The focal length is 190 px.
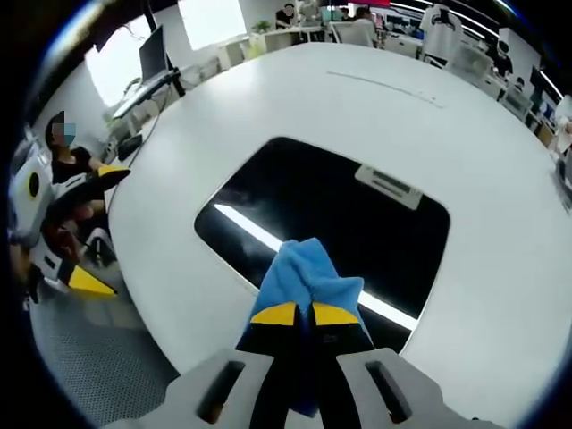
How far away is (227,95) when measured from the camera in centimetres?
37.2

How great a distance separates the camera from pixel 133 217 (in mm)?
218

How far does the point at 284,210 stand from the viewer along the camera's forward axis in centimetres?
17.6

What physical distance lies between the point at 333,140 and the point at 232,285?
0.203m

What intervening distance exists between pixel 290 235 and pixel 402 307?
112 mm

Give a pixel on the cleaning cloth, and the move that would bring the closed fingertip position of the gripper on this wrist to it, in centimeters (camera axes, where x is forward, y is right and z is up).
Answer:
(304, 275), offset (-0.8, -0.5, 1.8)

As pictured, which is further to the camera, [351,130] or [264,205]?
[351,130]

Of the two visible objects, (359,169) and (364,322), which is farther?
(359,169)

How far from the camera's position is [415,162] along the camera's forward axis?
0.629ft

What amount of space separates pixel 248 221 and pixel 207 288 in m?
0.075

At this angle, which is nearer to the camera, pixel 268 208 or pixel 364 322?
pixel 364 322

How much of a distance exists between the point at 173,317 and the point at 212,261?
0.076m

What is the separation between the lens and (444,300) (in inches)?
4.56

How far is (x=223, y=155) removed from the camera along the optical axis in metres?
0.240

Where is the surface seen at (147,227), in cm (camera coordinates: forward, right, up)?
(20.1, -20.3, -1.2)

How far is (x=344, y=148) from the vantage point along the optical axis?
0.701ft

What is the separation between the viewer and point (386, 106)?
0.260 m

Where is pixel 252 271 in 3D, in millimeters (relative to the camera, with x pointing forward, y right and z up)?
(151, -36, -44)
